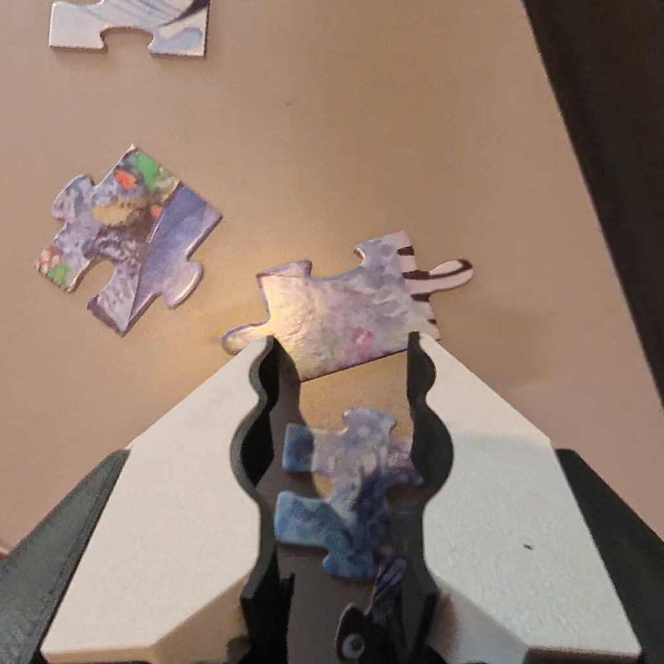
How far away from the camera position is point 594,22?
0.514ft

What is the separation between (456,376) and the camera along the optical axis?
0.367ft

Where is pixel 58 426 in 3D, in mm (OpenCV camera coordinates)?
(-79, 28, 152)

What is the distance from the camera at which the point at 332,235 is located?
0.162 m

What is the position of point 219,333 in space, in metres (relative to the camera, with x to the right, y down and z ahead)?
(-0.033, 0.001, 0.157)

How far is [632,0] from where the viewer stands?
15.3 centimetres

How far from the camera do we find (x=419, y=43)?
6.77 inches

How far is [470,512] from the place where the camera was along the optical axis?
7.7cm

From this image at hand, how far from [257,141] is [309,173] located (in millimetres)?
19

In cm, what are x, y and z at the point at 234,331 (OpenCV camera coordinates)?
(-2.8, 0.1, 15.7)

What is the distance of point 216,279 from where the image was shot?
16.0cm

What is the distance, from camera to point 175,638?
2.35 inches

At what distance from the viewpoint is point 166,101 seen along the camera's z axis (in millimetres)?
170
